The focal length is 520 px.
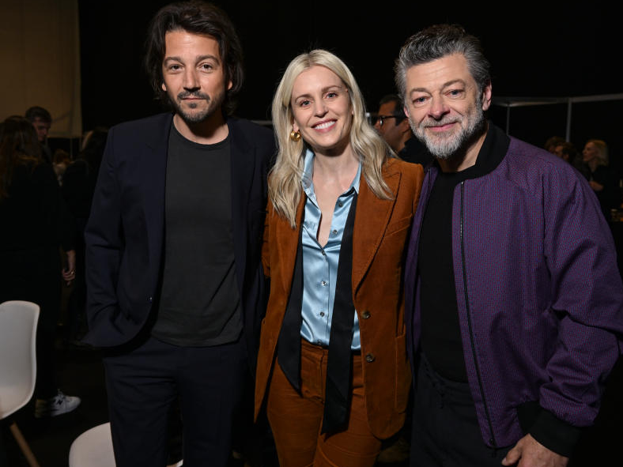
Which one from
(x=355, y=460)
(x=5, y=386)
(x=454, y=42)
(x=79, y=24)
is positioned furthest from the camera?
(x=79, y=24)

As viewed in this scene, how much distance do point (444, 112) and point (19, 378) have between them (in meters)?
2.28

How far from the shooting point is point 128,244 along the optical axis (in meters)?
1.82

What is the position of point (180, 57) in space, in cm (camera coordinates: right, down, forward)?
(-44, -60, 176)

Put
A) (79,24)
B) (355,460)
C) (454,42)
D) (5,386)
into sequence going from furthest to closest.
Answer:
(79,24)
(5,386)
(355,460)
(454,42)

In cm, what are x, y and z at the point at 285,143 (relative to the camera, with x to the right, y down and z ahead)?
(-10, -33, 189)

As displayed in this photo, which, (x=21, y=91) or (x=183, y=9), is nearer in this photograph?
(x=183, y=9)

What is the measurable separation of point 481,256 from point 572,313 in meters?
0.25

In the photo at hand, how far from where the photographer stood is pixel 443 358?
4.70 feet

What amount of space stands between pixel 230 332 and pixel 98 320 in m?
0.46

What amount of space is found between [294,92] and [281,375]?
953 millimetres

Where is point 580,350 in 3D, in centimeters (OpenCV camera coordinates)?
(63, 27, 121)

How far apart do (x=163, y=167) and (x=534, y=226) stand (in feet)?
3.83

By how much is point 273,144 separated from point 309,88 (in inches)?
11.5

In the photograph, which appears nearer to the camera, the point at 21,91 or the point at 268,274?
the point at 268,274

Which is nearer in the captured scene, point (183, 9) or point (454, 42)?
point (454, 42)

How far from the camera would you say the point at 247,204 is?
1.78 metres

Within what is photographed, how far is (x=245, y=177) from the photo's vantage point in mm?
1782

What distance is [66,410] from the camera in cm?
338

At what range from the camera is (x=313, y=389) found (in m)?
1.67

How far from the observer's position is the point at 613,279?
3.95ft

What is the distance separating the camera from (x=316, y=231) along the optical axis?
1.70 metres

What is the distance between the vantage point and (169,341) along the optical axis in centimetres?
179
